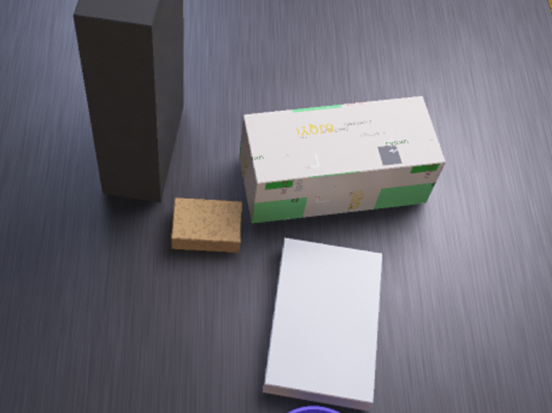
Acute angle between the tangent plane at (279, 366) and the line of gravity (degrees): 90
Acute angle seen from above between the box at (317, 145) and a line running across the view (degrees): 11
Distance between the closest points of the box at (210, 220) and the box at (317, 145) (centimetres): 0.8
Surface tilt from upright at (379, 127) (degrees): 90
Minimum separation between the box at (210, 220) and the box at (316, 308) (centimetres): 3.7
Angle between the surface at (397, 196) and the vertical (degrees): 0
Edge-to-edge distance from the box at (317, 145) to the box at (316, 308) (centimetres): 2.8
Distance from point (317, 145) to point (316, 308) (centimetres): 13.7
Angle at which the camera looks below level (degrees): 60
